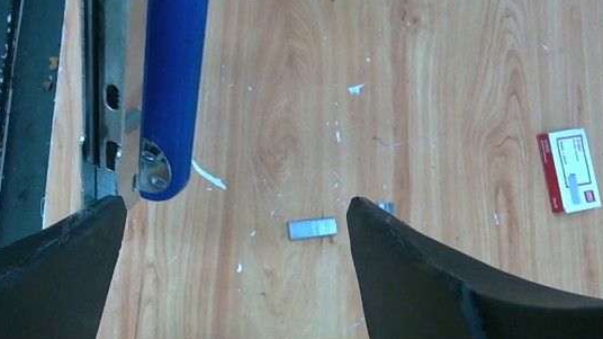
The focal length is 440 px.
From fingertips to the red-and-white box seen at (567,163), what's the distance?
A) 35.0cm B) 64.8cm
A
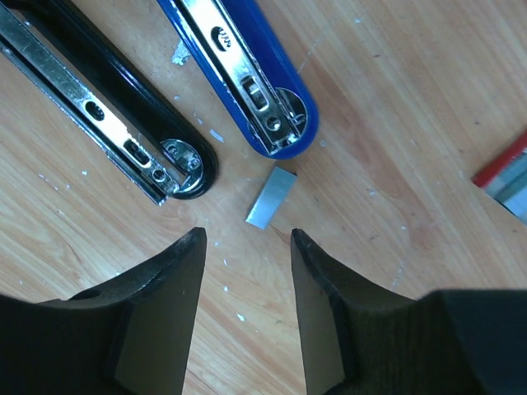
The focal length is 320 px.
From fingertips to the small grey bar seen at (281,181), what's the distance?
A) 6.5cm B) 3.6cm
B
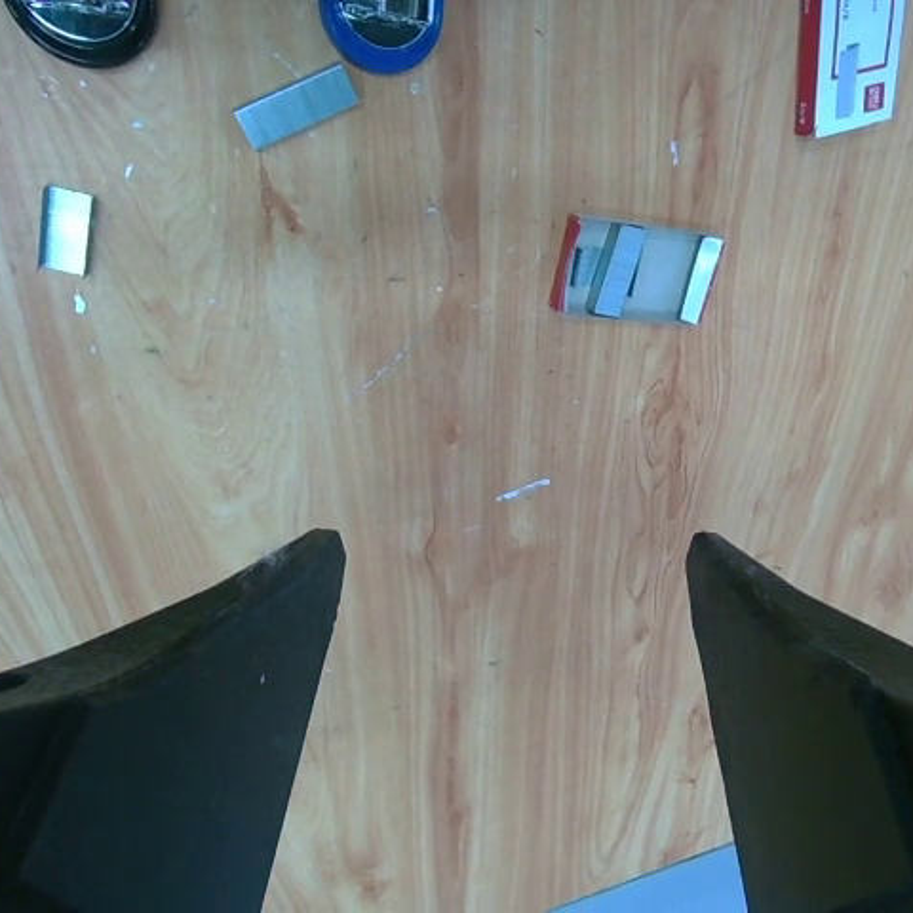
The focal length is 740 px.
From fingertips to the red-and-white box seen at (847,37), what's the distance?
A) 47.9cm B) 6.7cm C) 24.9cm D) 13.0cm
C
